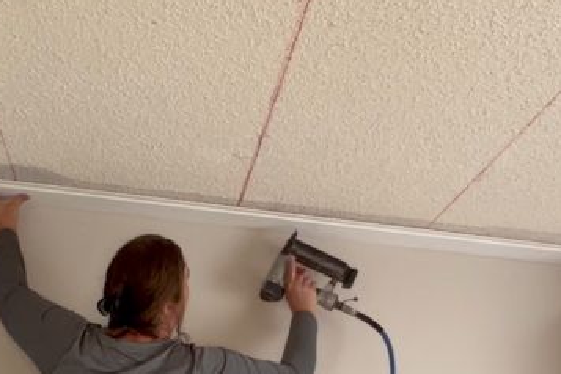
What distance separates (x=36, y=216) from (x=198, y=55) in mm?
837

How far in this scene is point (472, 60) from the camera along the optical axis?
1.22 meters

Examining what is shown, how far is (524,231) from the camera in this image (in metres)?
1.99

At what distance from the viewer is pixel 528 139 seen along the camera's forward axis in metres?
1.48

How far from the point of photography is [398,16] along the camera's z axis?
1117 millimetres

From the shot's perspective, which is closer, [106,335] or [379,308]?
[106,335]

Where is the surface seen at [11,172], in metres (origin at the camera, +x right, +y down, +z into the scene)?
(-0.62, -0.04, 1.76)

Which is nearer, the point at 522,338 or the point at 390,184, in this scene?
the point at 390,184

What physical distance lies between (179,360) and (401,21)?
31.3 inches

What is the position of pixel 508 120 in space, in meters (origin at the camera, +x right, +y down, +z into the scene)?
(0.40, -0.12, 1.41)

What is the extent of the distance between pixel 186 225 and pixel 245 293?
0.75 ft

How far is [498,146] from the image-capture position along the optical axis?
60.0 inches

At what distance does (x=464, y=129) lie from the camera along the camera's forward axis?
4.78 feet

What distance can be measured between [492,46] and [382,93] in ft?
0.70

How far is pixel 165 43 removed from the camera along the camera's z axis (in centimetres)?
121

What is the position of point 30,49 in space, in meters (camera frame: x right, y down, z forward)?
(-0.41, -0.22, 1.24)

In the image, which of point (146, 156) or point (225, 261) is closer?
point (146, 156)

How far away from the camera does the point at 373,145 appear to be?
5.06 ft

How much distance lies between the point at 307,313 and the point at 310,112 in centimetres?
60

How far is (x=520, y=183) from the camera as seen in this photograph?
1690mm

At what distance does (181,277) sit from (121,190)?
0.36 metres
